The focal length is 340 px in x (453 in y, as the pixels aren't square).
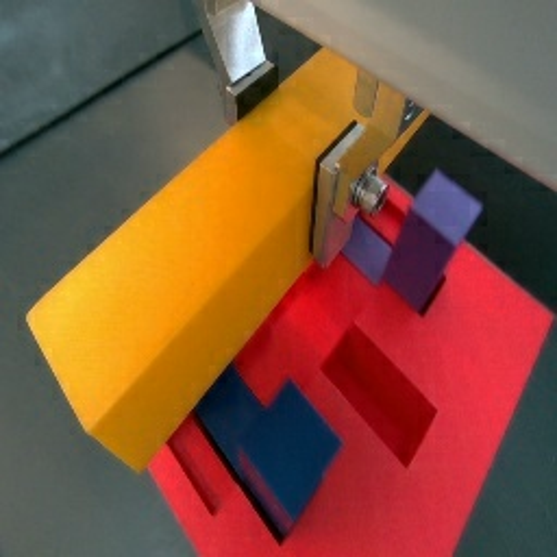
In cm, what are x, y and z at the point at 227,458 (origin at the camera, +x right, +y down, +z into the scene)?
(-2.6, 7.9, 19.7)

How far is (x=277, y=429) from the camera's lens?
138 mm

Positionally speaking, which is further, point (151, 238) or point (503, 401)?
point (503, 401)

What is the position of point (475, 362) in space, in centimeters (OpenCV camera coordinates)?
(12.7, 3.9, 21.0)

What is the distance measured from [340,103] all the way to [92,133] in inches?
13.10

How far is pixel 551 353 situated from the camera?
274mm

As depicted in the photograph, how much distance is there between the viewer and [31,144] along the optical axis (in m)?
0.36

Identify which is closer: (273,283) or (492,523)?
(273,283)

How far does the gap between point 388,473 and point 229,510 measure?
0.281 ft

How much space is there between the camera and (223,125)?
0.38m

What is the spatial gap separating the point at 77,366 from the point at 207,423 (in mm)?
125

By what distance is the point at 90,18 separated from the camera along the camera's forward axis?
1.268 feet

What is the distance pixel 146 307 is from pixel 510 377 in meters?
0.22

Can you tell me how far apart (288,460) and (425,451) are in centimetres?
9.7

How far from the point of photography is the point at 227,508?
0.17 meters

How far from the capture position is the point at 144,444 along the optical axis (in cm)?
10.6

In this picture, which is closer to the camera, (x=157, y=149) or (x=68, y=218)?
(x=68, y=218)

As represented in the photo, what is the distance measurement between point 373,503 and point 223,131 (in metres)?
0.31

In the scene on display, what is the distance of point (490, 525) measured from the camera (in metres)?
0.22

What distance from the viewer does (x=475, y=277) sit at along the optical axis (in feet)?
0.78

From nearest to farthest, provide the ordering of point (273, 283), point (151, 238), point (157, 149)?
point (151, 238) → point (273, 283) → point (157, 149)

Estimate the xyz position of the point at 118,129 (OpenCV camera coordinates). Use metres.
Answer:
(-0.170, -0.123, 0.372)

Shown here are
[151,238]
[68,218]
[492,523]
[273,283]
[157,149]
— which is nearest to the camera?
[151,238]
